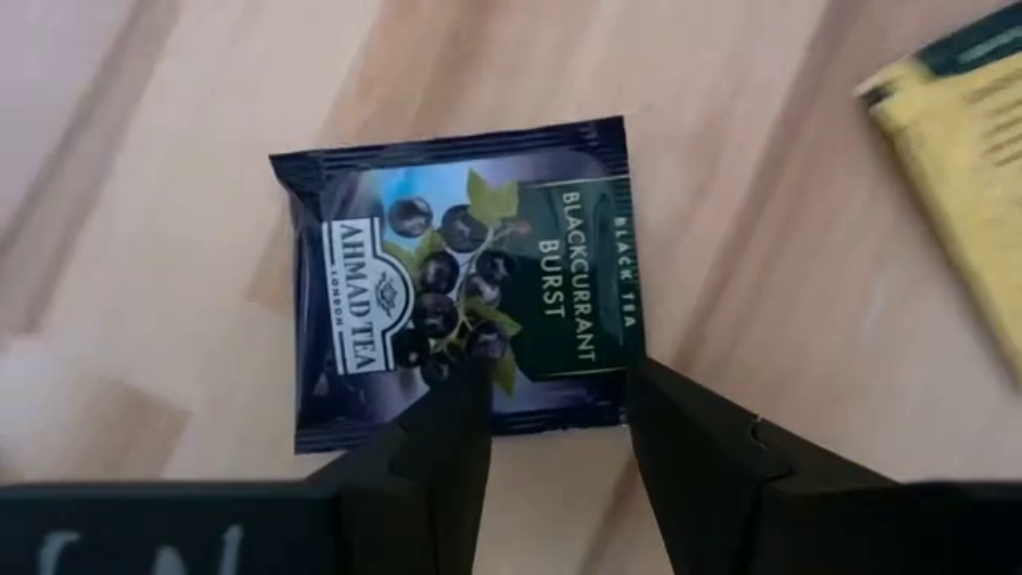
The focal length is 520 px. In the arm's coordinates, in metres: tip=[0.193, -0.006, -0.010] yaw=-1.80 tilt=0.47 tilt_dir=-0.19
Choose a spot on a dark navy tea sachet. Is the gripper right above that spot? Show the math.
Dark navy tea sachet: pixel (463, 304)
Where the gripper would land: (563, 382)
Gap right in the picture ≈ -0.020 m
Gap up in the picture ≈ 0.016 m
Picture right, in the arm's axes = (cos(yaw), sin(yaw)) = (cos(-1.80), sin(-1.80)) = (-0.227, -0.974)
Picture up, in the arm's axes = (-sin(yaw), cos(yaw)) = (0.974, -0.227)
Move = gap right × picture right + gap up × picture up = -0.020 × (-0.227, -0.974) + 0.016 × (0.974, -0.227) = (0.020, 0.016) m
New position = tip + move = (0.193, -0.006) + (0.020, 0.016) = (0.213, 0.010) m
Length of the move = √(0.020² + 0.016²) = 0.026 m
Lined up (within 0.02 m)? 0.026 ≥ 0.02, so no
